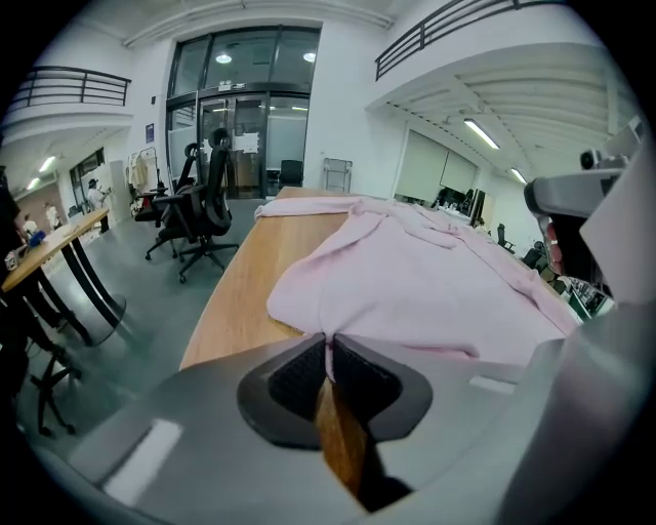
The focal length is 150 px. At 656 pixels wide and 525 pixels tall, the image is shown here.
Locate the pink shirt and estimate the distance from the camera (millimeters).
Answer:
(410, 276), 195 millimeters

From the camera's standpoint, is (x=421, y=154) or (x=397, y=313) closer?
(x=397, y=313)

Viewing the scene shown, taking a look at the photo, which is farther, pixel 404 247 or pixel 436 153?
pixel 436 153

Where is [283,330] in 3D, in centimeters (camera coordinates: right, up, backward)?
(-3.7, -6.1, -12.3)

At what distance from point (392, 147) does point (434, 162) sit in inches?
62.53

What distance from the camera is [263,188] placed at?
11.272 feet

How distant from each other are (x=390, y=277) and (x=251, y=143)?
4.147m

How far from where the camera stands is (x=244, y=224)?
2.265 meters

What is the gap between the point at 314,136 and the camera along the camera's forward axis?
2.782 meters

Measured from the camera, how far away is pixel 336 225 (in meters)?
0.344

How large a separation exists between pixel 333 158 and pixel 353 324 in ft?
12.284

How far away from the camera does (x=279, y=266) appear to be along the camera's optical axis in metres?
0.194

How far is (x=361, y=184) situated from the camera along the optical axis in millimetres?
3490

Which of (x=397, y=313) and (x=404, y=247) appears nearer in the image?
(x=397, y=313)

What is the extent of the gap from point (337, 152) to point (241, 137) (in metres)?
2.228

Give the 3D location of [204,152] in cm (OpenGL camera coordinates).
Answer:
(-286.1, 253.0, -263.4)

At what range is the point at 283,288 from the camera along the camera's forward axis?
160 millimetres

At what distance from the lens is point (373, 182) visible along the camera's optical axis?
11.522ft
